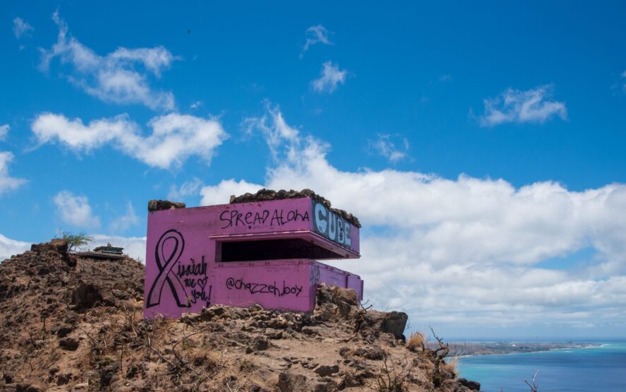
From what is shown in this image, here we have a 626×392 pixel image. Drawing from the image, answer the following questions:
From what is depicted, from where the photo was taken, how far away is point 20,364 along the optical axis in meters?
15.1

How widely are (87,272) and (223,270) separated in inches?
318

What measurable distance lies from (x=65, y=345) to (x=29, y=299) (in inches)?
214

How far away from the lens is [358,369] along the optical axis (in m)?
11.7

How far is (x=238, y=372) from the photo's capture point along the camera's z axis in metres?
11.4

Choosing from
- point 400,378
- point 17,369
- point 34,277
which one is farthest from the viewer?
point 34,277

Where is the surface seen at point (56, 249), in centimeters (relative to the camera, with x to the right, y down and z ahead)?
(-1034, 217, 2237)

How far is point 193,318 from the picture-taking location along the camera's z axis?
14911 mm

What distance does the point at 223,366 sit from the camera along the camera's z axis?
11519 millimetres

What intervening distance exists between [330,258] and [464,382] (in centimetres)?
674

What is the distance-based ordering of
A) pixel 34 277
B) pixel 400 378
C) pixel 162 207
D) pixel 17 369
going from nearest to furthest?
1. pixel 400 378
2. pixel 17 369
3. pixel 162 207
4. pixel 34 277

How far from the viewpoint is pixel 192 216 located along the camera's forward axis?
16.9 meters

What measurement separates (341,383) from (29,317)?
1195 centimetres

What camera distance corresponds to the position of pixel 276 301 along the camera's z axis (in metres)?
15.3

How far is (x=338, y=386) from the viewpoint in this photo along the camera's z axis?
11.1 meters

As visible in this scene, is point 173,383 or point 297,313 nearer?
point 173,383

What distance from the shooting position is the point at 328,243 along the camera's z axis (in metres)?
16.7

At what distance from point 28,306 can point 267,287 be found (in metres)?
9.00

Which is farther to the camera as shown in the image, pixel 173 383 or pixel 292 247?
pixel 292 247

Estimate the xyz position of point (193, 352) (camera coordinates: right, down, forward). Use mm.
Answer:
(-2607, 3405, 12064)

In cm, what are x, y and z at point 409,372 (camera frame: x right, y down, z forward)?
(197, 361, 1124)

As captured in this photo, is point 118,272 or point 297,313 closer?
point 297,313

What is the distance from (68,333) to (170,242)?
377 centimetres
